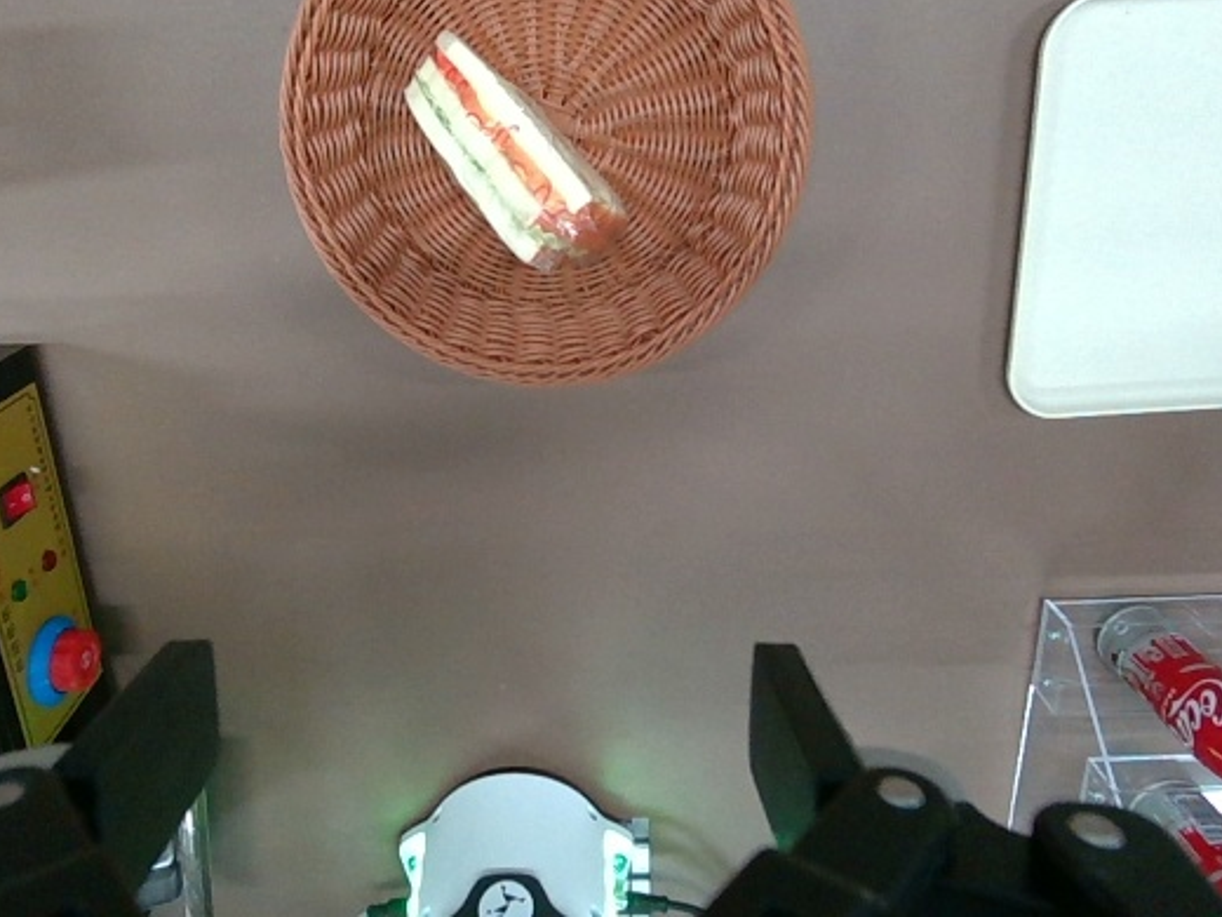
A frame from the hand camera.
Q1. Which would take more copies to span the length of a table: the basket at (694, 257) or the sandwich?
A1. the sandwich

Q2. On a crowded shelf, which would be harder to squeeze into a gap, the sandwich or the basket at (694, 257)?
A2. the basket

